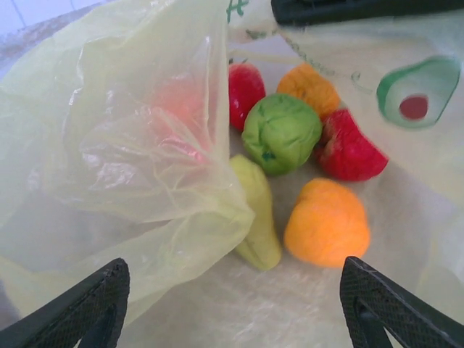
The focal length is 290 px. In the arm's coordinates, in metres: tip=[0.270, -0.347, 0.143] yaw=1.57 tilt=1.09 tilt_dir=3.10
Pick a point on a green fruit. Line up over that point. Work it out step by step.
Green fruit: at (283, 130)
Spot straight below the gripper: (222, 326)
Offset right in the picture ≈ 0.047 m
Offset up in the picture ≈ 0.138 m
Picture right, in the arm's axes = (cos(yaw), sin(yaw)) = (cos(1.57), sin(1.57)) = (0.001, 1.000)
Picture up, in the arm's axes = (-sin(yaw), cos(yaw)) = (-1.000, 0.001)
Move = offset right × picture right + offset up × picture up = 0.047 × (0.001, 1.000) + 0.138 × (-1.000, 0.001) = (-0.138, 0.047) m
Target = tip + move = (0.270, -0.347) + (-0.138, 0.047) = (0.132, -0.300) m
Length of the move = √((-0.138)² + 0.047²) = 0.146 m
Lined up already (within 0.02 m)? 0.146 ≥ 0.02, so no
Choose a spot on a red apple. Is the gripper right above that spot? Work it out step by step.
Red apple: at (346, 156)
Spot straight below the gripper: (222, 326)
Offset right in the picture ≈ 0.107 m
Offset up in the picture ≈ 0.129 m
Picture right, in the arm's axes = (cos(yaw), sin(yaw)) = (cos(1.57), sin(1.57)) = (0.001, 1.000)
Picture up, in the arm's axes = (-sin(yaw), cos(yaw)) = (-1.000, 0.001)
Move = offset right × picture right + offset up × picture up = 0.107 × (0.001, 1.000) + 0.129 × (-1.000, 0.001) = (-0.129, 0.107) m
Target = tip + move = (0.270, -0.347) + (-0.129, 0.107) = (0.141, -0.240) m
Length of the move = √((-0.129)² + 0.107²) = 0.168 m
Lined up (within 0.02 m)? 0.168 ≥ 0.02, so no
